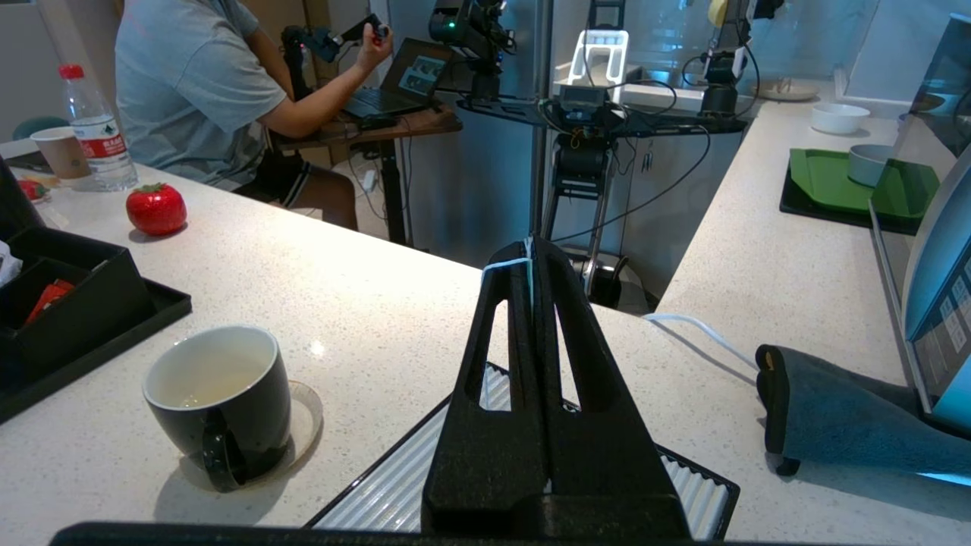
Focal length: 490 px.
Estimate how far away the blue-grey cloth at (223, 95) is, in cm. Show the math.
Physical span ≈ 40.5 cm
Opposite edges: (117, 95), (285, 95)
Apparent span = 285 - 117 = 168 px
Distance = focal length × physical span / apparent span = 490 × 40.5 / 168 = 118.1 cm
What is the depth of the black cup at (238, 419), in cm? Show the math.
Physical span ≈ 12.0 cm
Opposite edges: (192, 337), (267, 471)
Apparent span = √((267 - 192)² + (471 - 337)²) = 154 px
Distance = focal length × physical span / apparent span = 490 × 12.0 / 154 = 38.2 cm
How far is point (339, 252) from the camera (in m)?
0.680
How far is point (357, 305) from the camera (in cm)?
57.5
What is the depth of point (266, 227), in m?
0.755
